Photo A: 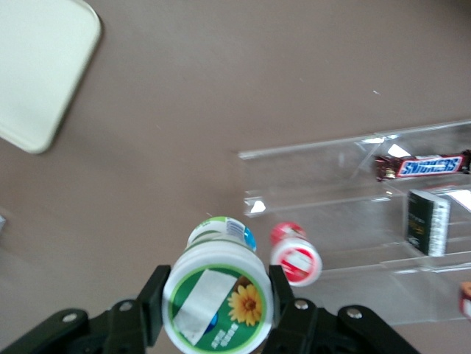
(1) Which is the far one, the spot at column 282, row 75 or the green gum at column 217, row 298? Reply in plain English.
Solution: The spot at column 282, row 75 is more distant.
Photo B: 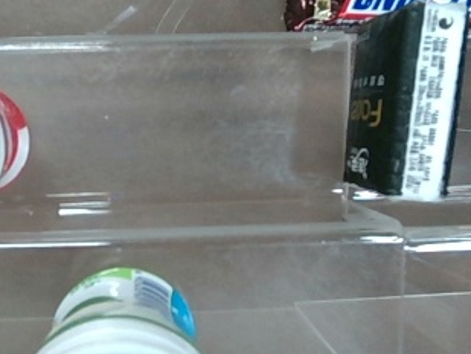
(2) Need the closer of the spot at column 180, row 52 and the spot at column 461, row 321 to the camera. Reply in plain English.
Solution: Closer: the spot at column 461, row 321
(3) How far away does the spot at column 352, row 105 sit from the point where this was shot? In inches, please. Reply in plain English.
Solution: Estimated at 10.6 inches.
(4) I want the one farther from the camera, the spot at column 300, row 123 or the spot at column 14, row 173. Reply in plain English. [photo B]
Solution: The spot at column 300, row 123, by depth.
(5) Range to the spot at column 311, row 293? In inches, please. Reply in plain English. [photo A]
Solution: It's about 15.0 inches away.
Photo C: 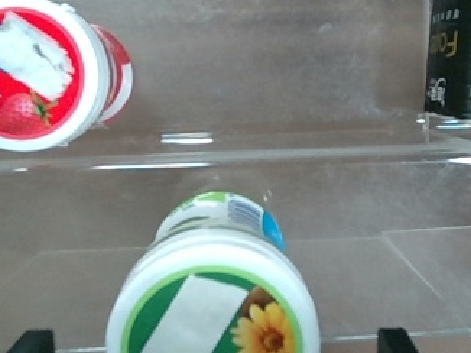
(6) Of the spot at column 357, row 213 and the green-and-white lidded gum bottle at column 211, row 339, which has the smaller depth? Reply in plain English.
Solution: the green-and-white lidded gum bottle at column 211, row 339
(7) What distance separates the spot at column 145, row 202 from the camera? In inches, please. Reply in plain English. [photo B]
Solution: 11.0 inches or so.
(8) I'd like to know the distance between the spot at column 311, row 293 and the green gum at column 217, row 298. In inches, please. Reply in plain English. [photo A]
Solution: That's roughly 11.3 inches.
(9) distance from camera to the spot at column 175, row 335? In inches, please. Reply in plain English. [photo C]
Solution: 5.6 inches, roughly.
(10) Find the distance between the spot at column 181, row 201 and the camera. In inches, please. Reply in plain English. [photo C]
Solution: I'd estimate 8.9 inches.
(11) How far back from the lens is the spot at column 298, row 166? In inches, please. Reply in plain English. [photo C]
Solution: Its depth is about 8.8 inches.
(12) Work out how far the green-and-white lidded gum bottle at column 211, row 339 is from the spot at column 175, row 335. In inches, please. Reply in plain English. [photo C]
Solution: Close to 0.4 inches.
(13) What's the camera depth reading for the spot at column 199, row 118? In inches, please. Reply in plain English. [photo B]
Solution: 11.0 inches.
